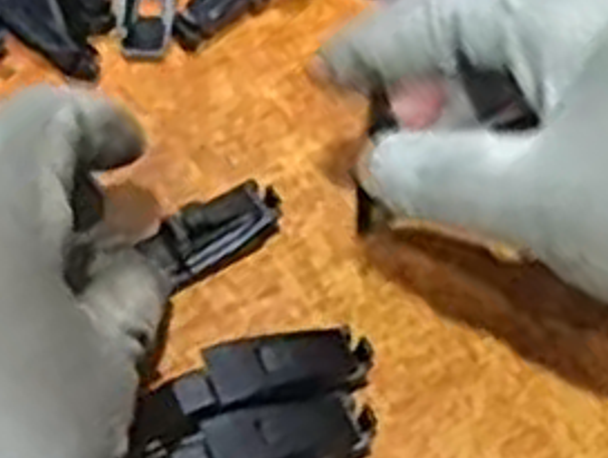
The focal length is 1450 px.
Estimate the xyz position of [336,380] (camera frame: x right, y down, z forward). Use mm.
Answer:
(9, 42, 398)

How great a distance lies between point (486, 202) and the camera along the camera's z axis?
1.195 ft

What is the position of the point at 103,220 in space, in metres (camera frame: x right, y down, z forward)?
(-0.059, -0.003, 0.425)

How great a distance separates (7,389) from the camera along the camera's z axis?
0.318 meters

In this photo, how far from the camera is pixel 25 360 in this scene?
1.062ft

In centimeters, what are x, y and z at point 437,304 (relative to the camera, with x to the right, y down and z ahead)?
(3.9, 2.2, 42.7)

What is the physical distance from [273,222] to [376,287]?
3.7 cm

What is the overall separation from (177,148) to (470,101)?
92 millimetres

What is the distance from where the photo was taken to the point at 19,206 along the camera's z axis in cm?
33.5

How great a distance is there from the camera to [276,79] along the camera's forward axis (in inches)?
18.49

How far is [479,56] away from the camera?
38.1 centimetres

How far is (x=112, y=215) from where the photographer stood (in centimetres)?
43.7

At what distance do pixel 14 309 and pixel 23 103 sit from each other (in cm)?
6.3

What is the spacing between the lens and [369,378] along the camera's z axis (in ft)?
1.341

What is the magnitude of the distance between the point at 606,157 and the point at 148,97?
0.541 feet

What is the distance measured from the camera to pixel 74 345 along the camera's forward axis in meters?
0.339
